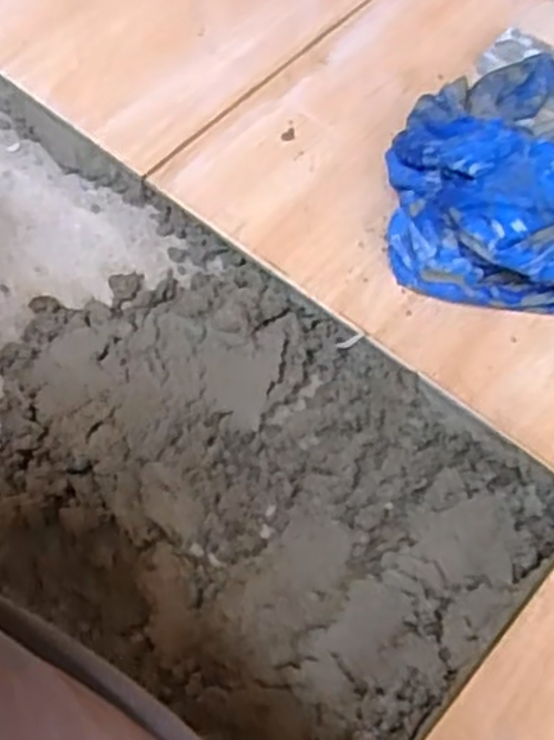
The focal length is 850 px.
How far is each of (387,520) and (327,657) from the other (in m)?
0.10

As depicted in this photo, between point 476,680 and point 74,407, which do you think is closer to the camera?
point 476,680

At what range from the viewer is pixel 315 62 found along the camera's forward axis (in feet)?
2.37

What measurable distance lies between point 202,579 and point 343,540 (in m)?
0.09

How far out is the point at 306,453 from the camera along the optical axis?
570mm

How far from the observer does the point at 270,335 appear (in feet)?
1.97

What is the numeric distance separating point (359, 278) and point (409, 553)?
20.1 cm

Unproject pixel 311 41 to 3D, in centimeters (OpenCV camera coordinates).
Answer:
(2.8, -28.0, 73.0)

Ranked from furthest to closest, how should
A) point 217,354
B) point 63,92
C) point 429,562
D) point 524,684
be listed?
point 63,92 → point 217,354 → point 429,562 → point 524,684

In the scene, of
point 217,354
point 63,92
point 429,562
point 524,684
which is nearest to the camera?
point 524,684

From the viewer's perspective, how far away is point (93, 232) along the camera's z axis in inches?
26.18

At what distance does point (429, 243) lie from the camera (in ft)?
1.98

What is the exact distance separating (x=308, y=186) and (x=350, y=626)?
1.082 ft

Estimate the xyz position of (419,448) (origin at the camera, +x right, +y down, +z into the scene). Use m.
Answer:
(0.093, 0.052, 0.565)

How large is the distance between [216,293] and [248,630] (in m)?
0.24

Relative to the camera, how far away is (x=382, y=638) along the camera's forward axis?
502 mm

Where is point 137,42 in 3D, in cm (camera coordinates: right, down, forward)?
(-12.1, -28.2, 72.9)

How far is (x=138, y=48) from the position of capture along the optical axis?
0.73 meters

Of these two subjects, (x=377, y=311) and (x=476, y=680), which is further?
(x=377, y=311)

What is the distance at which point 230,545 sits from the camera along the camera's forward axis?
0.53 m

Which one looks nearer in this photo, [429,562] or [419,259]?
[429,562]

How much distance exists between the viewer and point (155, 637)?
1.634 ft

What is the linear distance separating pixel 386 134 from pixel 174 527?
0.35 m
